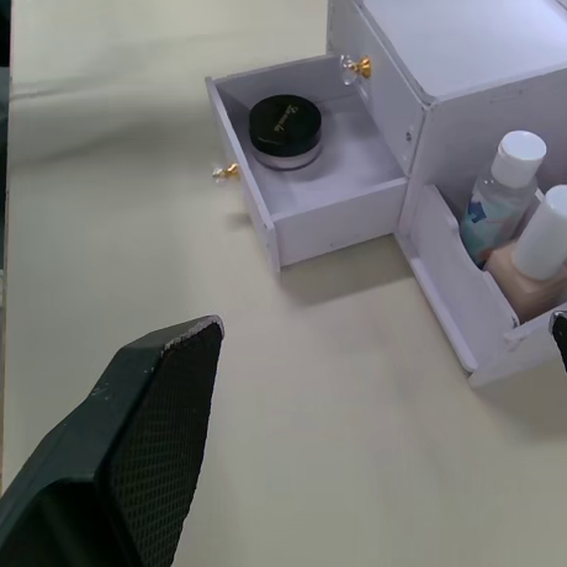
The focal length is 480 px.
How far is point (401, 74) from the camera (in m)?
0.271
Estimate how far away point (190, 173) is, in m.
0.374
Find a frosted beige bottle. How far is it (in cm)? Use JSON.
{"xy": [526, 268], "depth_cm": 24.9}
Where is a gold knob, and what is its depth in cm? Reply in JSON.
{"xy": [223, 173], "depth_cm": 33.4}
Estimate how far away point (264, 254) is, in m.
0.339
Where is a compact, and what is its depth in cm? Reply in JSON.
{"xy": [286, 122], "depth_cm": 34.5}
